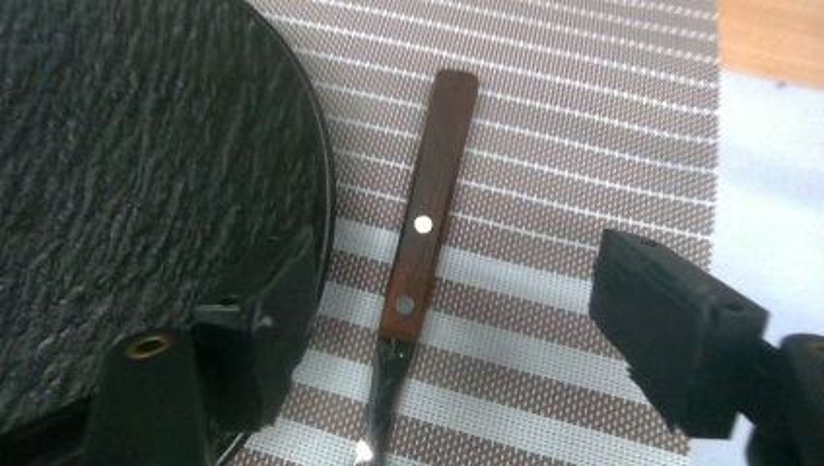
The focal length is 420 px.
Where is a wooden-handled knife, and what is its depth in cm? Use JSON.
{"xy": [453, 96], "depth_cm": 15.3}
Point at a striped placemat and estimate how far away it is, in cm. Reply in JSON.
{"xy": [593, 142], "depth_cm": 15.7}
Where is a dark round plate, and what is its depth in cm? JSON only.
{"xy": [168, 150], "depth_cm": 14.6}
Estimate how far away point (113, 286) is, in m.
0.136
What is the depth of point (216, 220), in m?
0.138
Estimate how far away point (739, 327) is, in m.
0.065
